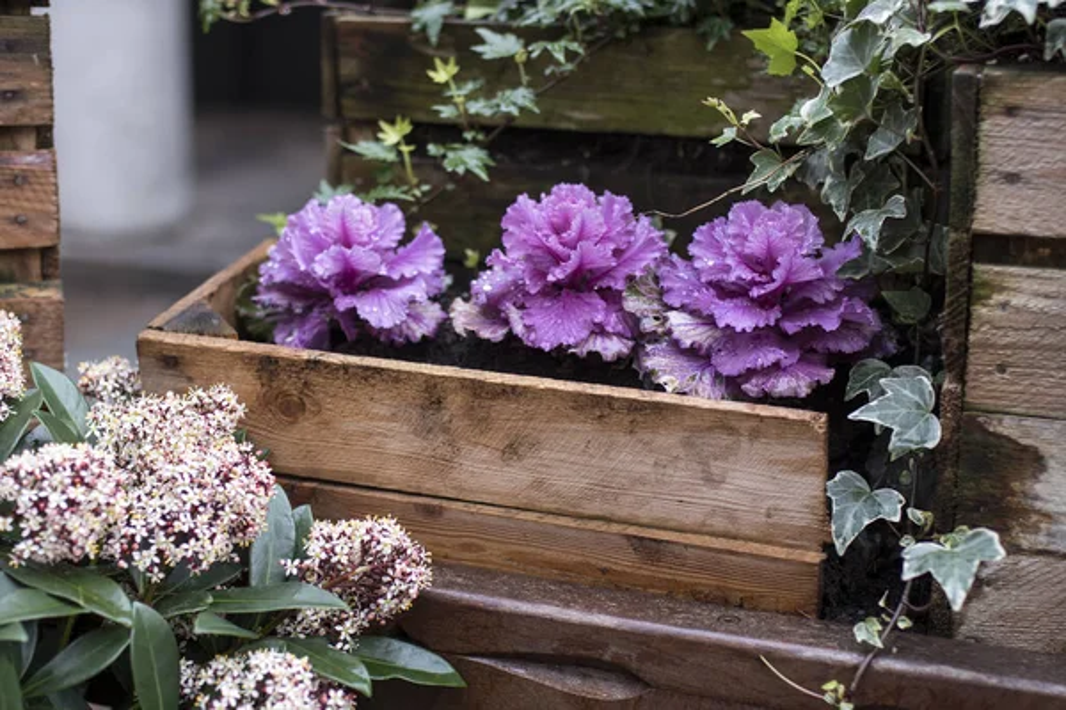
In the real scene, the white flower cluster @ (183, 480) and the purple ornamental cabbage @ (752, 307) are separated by 0.4 metres, point to point.
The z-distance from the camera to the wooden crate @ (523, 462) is 1.4 metres.
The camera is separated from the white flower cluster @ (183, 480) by 1.3 metres.
